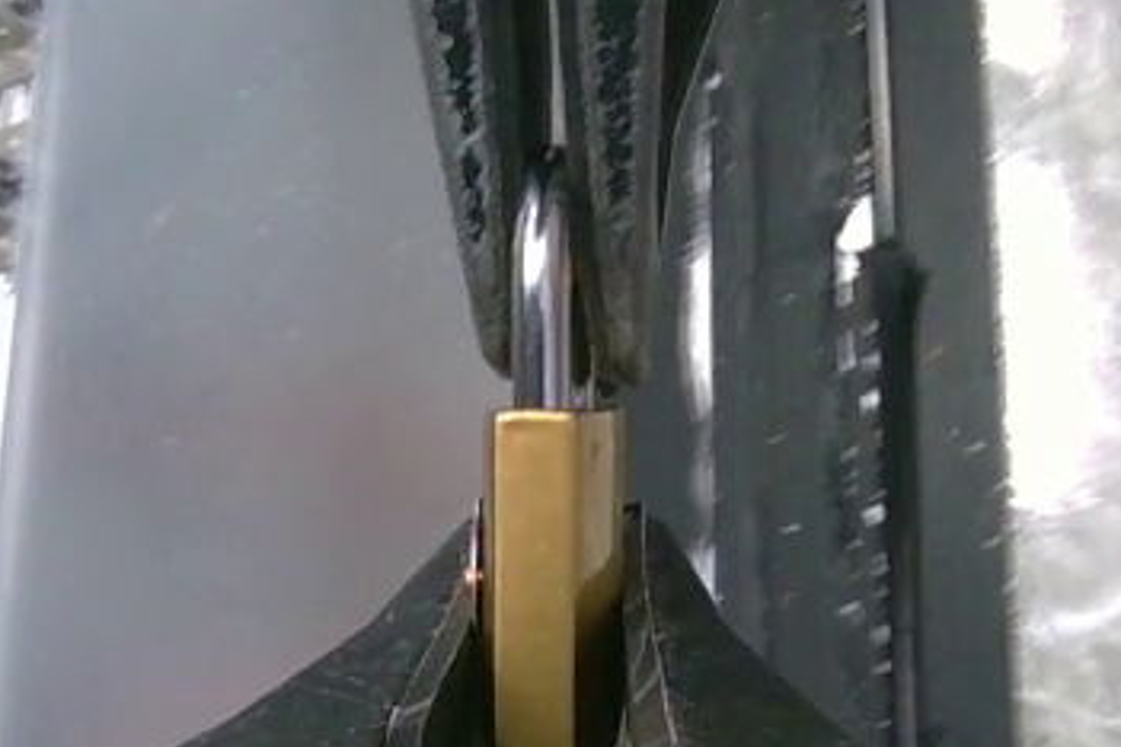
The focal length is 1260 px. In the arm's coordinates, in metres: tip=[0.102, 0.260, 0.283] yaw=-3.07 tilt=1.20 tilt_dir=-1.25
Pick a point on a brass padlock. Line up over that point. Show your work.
Brass padlock: pixel (554, 451)
Spot straight below the gripper: (1084, 646)
Gap right in the picture ≈ 0.025 m (measured parallel to the ground, though from here the point appears left of the landing spot)
Gap up in the picture ≈ 0.002 m
Picture right, in the arm's axes = (cos(yaw), sin(yaw)) = (cos(-3.07), sin(-3.07)) = (-0.997, -0.072)
Picture up, in the arm's axes = (-sin(yaw), cos(yaw)) = (0.072, -0.997)
Move = gap right · picture right + gap up · picture up = 0.025 · (-0.997, -0.072) + 0.002 · (0.072, -0.997) = (-0.025, -0.004) m
New position = tip + move = (0.102, 0.260) + (-0.025, -0.004) = (0.077, 0.256) m
Distance to move = √((-0.025)² + (-0.004)²) = 0.025 m
Lined up to begin with (within 0.02 m)? 0.025 ≥ 0.02, so no
